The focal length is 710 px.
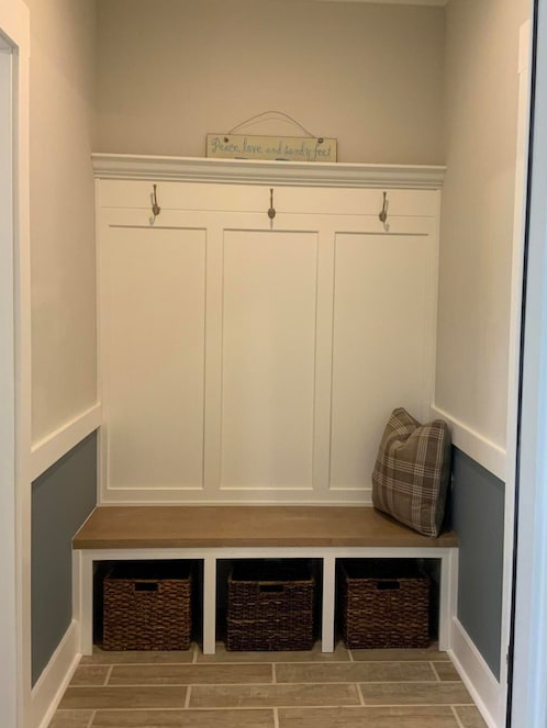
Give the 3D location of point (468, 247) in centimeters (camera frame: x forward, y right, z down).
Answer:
(267, 74, -44)

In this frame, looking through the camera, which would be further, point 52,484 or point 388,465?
point 388,465

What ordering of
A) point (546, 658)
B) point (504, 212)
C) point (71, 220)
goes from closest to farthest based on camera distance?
point (546, 658), point (504, 212), point (71, 220)

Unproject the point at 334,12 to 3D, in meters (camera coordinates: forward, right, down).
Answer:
(3.03, 0.26, -1.51)

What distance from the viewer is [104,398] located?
122 inches

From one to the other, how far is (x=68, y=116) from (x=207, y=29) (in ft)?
2.71

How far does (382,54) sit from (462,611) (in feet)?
7.66

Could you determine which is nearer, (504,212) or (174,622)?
(504,212)

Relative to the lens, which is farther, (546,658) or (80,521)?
(80,521)

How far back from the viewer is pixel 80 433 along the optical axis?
9.06 feet

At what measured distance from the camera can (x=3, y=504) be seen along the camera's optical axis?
205cm

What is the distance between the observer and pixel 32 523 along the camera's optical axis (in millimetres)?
2237

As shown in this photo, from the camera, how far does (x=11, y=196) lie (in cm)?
200

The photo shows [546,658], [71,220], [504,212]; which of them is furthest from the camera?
[71,220]

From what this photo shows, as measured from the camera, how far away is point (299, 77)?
3.05 m

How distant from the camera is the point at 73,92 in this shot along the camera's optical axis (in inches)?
104

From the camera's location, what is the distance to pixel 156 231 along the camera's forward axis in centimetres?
305

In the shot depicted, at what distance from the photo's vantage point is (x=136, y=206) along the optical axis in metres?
3.02

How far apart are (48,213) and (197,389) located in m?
1.05

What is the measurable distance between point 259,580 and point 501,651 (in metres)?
1.01

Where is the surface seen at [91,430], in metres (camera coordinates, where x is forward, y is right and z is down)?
(2.95, -0.74, 0.27)

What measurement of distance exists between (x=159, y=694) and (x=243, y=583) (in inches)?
19.8

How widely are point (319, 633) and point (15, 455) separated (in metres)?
1.57
